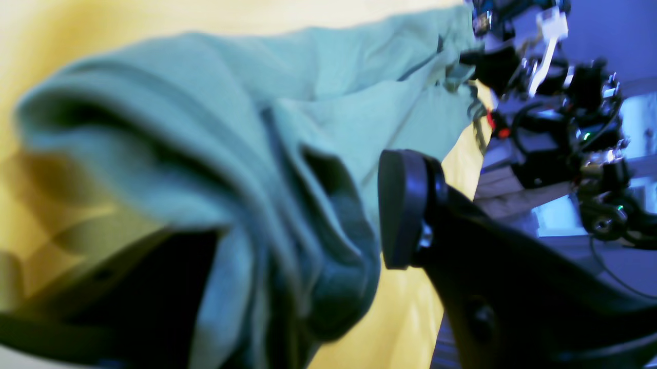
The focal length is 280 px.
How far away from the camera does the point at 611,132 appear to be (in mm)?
411

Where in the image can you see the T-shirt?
(206, 127)

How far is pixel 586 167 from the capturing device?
428mm

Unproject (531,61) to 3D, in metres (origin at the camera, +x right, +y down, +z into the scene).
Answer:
(0.298, -0.190, 0.416)

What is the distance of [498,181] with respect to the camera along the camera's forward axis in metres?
1.22

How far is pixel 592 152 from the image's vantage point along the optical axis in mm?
425

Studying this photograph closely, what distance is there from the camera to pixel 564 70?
0.42 meters

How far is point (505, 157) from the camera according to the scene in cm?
112.6

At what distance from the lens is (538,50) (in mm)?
416

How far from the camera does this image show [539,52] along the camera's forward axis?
41.6cm

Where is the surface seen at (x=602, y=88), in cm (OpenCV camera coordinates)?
(39.6, -14.6, 40.3)
